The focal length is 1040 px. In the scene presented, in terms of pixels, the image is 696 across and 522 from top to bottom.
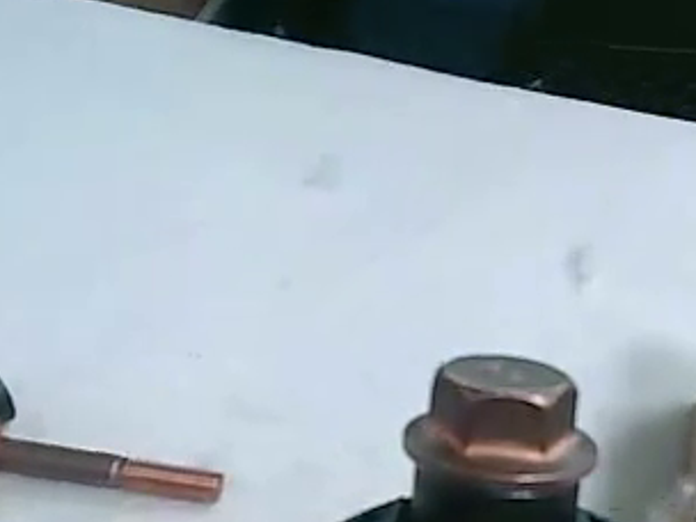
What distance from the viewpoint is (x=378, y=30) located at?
0.509 meters

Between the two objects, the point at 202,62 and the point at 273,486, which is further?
the point at 202,62

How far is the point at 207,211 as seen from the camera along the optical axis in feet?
1.326

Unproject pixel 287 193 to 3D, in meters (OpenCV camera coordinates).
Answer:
(-0.023, -0.026, 0.413)

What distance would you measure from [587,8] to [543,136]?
82 mm

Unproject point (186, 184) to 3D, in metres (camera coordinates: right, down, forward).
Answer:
(-0.061, -0.029, 0.417)

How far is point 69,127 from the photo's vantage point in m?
0.447

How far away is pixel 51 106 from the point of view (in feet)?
1.509

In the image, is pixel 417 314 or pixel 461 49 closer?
pixel 417 314

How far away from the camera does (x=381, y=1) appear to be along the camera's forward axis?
19.59 inches

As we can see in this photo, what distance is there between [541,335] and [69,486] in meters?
0.156

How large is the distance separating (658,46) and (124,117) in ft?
0.821

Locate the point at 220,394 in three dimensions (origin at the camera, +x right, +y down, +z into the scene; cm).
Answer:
(-3.9, 4.2, 33.0)

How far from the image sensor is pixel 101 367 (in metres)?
0.340

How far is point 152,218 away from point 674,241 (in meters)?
0.197

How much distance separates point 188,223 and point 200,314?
0.051 meters

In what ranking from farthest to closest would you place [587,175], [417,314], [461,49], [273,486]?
[461,49]
[587,175]
[417,314]
[273,486]

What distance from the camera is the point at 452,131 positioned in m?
0.448

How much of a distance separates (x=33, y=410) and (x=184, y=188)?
0.118 metres

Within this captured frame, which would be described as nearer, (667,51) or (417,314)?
(417,314)

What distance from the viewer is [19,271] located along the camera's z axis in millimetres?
377

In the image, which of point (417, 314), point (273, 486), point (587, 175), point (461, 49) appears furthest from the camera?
point (461, 49)

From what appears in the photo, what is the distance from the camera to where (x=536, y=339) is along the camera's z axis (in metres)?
0.348
